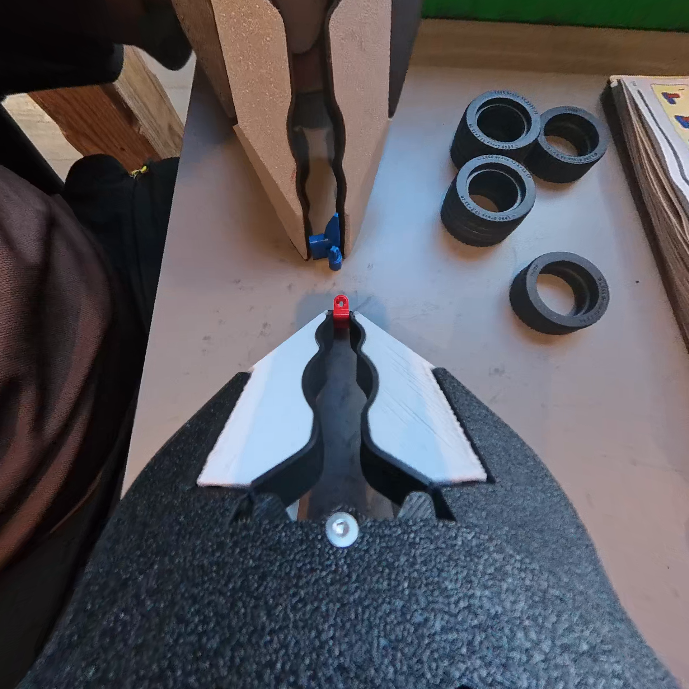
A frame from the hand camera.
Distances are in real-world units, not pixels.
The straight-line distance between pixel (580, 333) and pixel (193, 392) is 20.7 cm.
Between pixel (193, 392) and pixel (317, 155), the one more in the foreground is pixel (193, 392).
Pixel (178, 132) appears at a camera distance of 78.7 cm.
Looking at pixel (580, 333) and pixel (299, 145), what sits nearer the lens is pixel (580, 333).
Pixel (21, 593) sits 18.6 cm from the camera.
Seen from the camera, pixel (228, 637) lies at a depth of 4.0 cm.
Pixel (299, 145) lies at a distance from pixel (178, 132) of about 86.3 cm.
